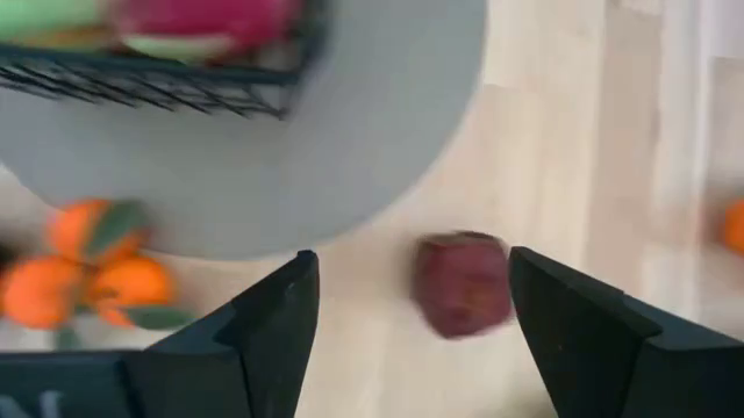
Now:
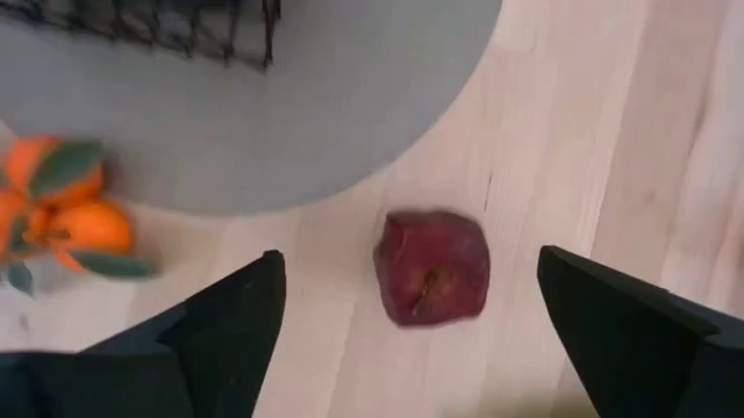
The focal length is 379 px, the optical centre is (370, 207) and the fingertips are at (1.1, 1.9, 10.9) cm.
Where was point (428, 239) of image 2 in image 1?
[463, 260]
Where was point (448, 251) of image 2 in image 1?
[480, 268]
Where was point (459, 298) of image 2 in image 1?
[491, 309]
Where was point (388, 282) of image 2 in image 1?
[432, 299]
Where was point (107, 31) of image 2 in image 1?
[130, 100]
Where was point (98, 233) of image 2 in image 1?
[142, 287]
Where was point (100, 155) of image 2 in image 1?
[141, 212]
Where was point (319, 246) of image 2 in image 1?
[351, 273]
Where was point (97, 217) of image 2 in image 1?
[139, 272]
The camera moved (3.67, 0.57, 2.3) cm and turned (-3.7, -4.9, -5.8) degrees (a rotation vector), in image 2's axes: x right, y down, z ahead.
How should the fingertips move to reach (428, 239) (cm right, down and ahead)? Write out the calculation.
In image 1: (463, 260)
Lens distortion: small
Corrected for the turn = (463, 260) rotated by (3.7, 4.9, 5.8) degrees = (493, 247)
Parallax in x = 493 − 428 = 65 px
Pixels from centre = 493 − 370 = 123 px
Depth = (focal length × move right − pixels from centre × move ahead) ÷ parallax = (379 × 3.67 − 123 × 2.3) ÷ 65 = (1390.93 − 282.9) ÷ 65 = 1108.03 ÷ 65 = 17.0 cm
Right of the camera = (x − centre x) × depth ÷ focal length = (428 − 370) × 17.0 ÷ 379 = 2.6 cm
Down from the camera = (y − centre y) × depth ÷ focal length = (239 − 207) × 17.0 ÷ 379 = 1.4 cm
Offset = (right, down, depth) − fingertips = (2.6, 1.4, 17.0) − (1.1, 1.9, 10.9) = (1.5, -0.5, 6.1) cm
Would the fingertips close on that exact spot? no
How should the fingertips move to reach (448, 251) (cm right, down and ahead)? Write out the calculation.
In image 1: (480, 268)
Lens distortion: small
Corrected for the turn = (480, 268) rotated by (3.7, 4.9, 5.8) degrees = (509, 257)
Parallax in x = 509 − 448 = 61 px
Pixels from centre = 509 − 370 = 139 px
Depth = (focal length × move right − pixels from centre × move ahead) ÷ parallax = (379 × 3.67 − 139 × 2.3) ÷ 61 = (1390.93 − 319.7) ÷ 61 = 1071.23 ÷ 61 = 17.6 cm
Right of the camera = (x − centre x) × depth ÷ focal length = (448 − 370) × 17.6 ÷ 379 = 3.6 cm
Down from the camera = (y − centre y) × depth ÷ focal length = (251 − 207) × 17.6 ÷ 379 = 2.0 cm
Offset = (right, down, depth) − fingertips = (3.6, 2.0, 17.6) − (1.1, 1.9, 10.9) = (2.5, 0.1, 6.7) cm
Would the fingertips close on that exact spot? no
